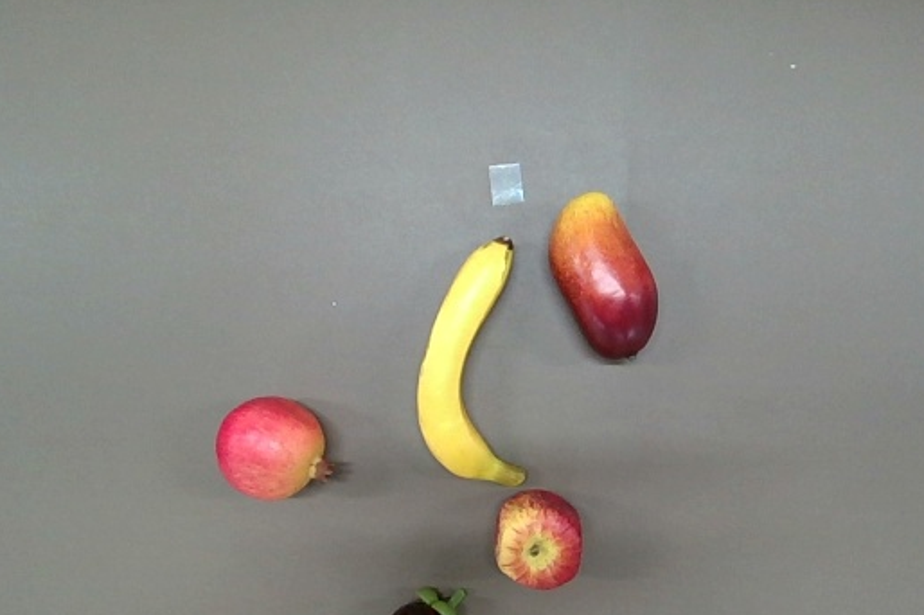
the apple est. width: 6.3cm.
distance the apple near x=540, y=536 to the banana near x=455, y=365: 14.0cm.
